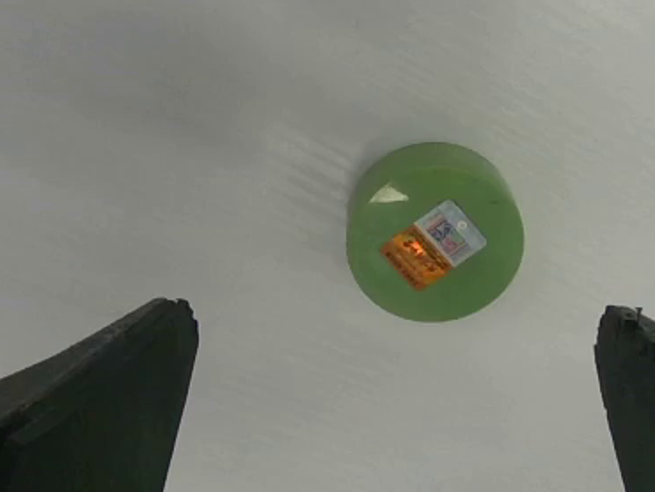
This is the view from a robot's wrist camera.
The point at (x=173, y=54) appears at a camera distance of 18.6 cm.
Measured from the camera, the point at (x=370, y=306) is 22.0 cm away.
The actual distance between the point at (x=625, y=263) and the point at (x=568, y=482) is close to 9.4 cm.
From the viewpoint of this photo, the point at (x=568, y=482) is 25.2 cm away.
